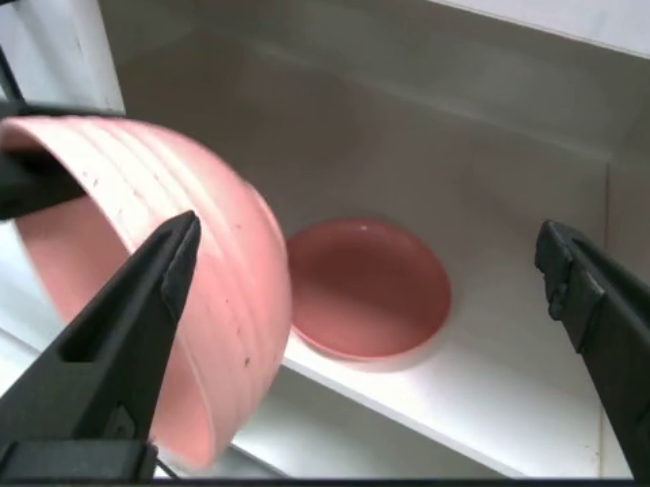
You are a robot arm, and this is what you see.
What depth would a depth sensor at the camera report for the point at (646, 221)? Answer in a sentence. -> The point at (646, 221) sits 44.0 cm from the camera.
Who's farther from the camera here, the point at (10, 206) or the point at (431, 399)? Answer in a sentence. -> In this photo, of the point at (10, 206) and the point at (431, 399), the more distant one is the point at (431, 399).
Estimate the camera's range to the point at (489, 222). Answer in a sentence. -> The point at (489, 222) appears at a camera distance of 43.9 cm.
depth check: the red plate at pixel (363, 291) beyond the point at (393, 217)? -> no
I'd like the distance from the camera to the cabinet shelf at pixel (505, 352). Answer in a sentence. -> The distance from the camera to the cabinet shelf at pixel (505, 352) comes out to 34.8 cm.
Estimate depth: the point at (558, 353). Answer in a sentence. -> From where the picture was taken, the point at (558, 353) is about 34.7 cm away.
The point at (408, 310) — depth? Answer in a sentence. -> As far as I can tell, the point at (408, 310) is 35.8 cm from the camera.
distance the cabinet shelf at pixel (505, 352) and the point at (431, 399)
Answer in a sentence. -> The distance of the cabinet shelf at pixel (505, 352) from the point at (431, 399) is about 7.6 cm.
